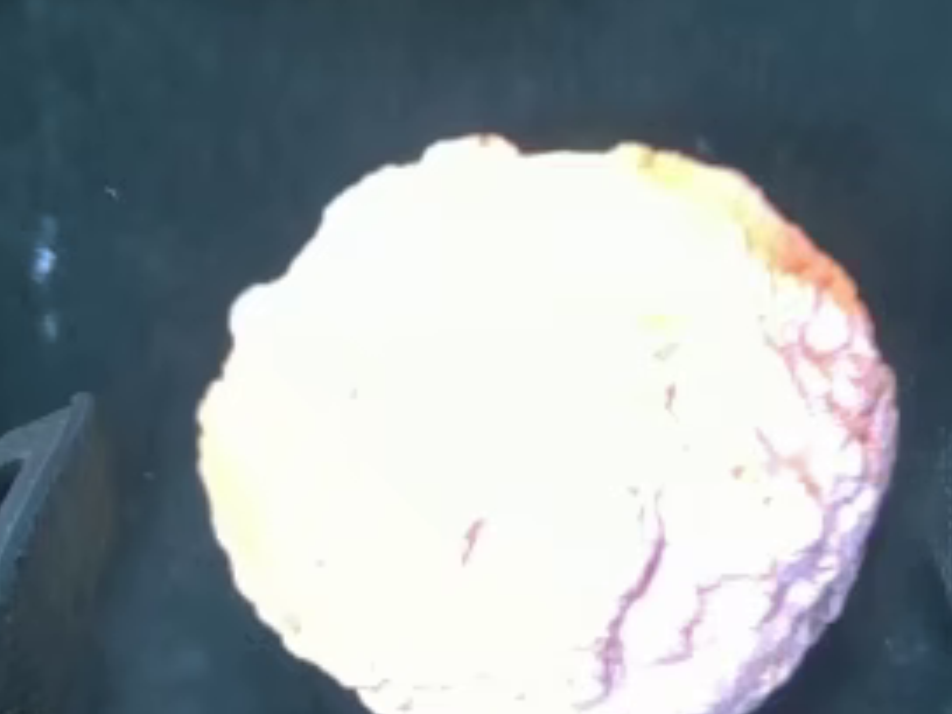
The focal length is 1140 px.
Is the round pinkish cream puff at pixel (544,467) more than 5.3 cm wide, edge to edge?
yes
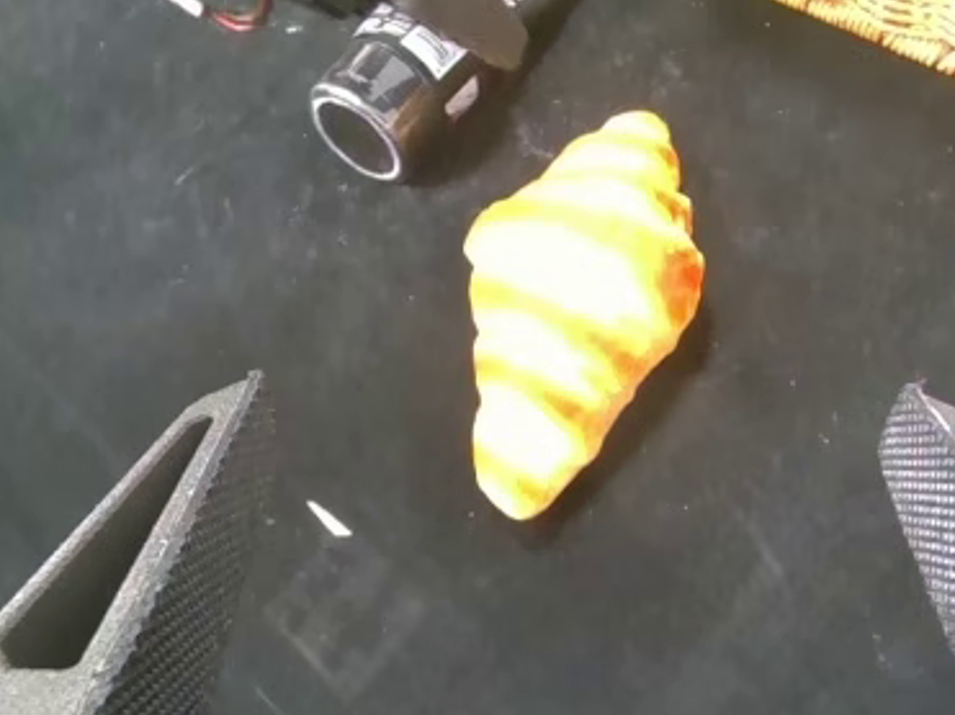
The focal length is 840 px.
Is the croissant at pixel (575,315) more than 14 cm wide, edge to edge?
no
